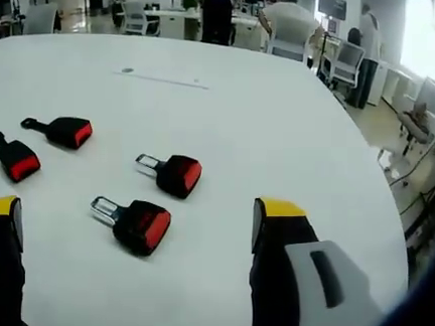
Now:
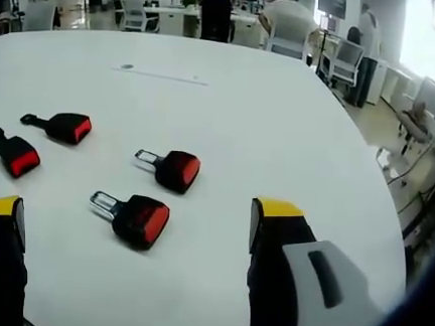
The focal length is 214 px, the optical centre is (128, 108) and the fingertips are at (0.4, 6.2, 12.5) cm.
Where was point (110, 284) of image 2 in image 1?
[110, 290]
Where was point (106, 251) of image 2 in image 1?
[106, 256]
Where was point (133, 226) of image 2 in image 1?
[134, 232]
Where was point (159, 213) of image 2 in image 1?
[160, 219]
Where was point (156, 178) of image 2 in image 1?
[157, 183]
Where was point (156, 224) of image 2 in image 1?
[157, 230]
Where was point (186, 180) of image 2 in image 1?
[188, 185]
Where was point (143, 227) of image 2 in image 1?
[144, 233]
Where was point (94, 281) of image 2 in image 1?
[94, 287]
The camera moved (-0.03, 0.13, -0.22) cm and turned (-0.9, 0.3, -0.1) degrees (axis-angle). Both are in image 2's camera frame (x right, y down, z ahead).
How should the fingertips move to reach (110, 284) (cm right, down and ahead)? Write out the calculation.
Match in image 1: (110, 290)
Lens distortion: too large to triangulate
Depth by eye ≈ 15.1 cm
Right of the camera ≈ -1.7 cm
Down from the camera ≈ 16.7 cm
From the fingertips = (right, down, depth) - fingertips = (-1.7, 16.7, 15.1) - (0.4, 6.2, 12.5) = (-2.1, 10.5, 2.6) cm
Between the fingers? no
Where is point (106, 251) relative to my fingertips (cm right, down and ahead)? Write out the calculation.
Match in image 1: (106, 256)
Lens distortion: too large to triangulate
Depth by eye ≈ 18.5 cm
Right of the camera ≈ -2.3 cm
Down from the camera ≈ 14.8 cm
From the fingertips = (right, down, depth) - fingertips = (-2.3, 14.8, 18.5) - (0.4, 6.2, 12.5) = (-2.7, 8.6, 6.0) cm
Between the fingers? no
